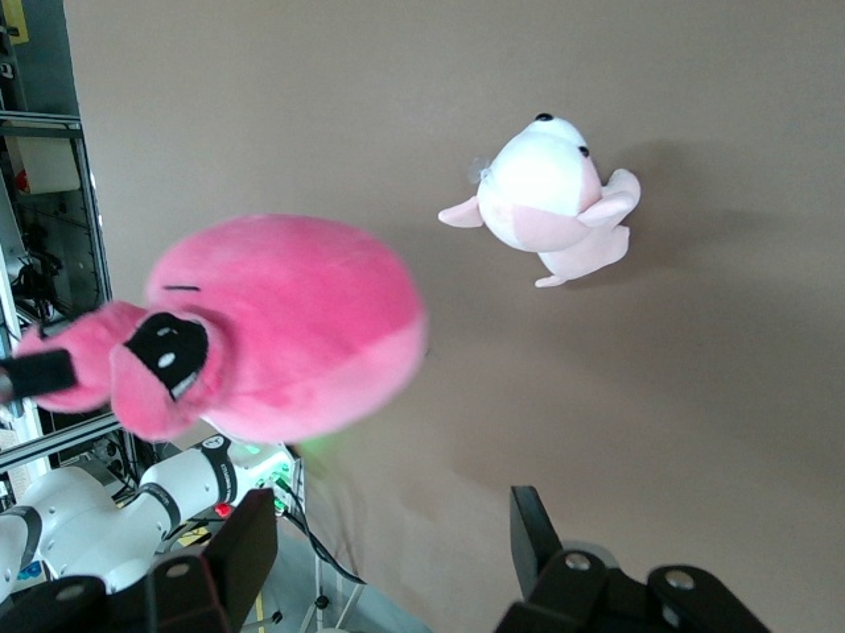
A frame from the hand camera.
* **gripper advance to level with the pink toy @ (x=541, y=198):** 260 millimetres.
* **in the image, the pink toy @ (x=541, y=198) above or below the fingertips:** Above.
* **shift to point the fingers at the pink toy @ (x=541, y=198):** Right: 106 millimetres, up: 127 millimetres.
